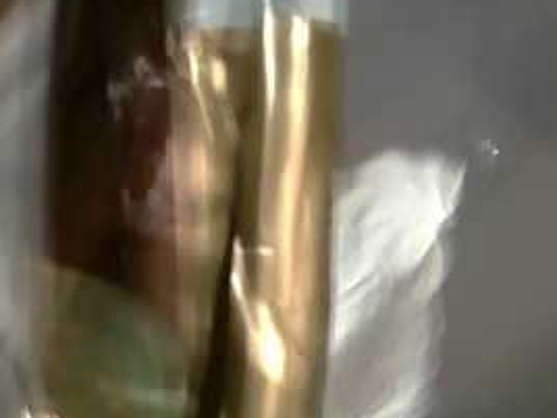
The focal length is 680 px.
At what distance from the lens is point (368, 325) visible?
0.237 m

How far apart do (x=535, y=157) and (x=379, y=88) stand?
0.184 ft

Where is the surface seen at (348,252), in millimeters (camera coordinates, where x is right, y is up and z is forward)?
(23, -15, 241)

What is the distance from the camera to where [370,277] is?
0.784 ft

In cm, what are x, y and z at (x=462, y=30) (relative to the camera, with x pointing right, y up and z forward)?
(6.3, 6.2, 24.8)

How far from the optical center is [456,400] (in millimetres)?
232

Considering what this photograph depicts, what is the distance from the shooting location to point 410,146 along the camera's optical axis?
244 millimetres

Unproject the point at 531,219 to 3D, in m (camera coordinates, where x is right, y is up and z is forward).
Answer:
(0.082, -0.004, 0.237)

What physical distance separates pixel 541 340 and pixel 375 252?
5.9cm

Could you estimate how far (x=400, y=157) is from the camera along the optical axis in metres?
0.242

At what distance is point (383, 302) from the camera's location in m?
0.237

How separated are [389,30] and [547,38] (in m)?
0.052

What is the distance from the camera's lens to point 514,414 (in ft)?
0.755

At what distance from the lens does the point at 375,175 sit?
0.800 feet

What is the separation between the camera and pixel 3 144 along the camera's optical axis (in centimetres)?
26.8
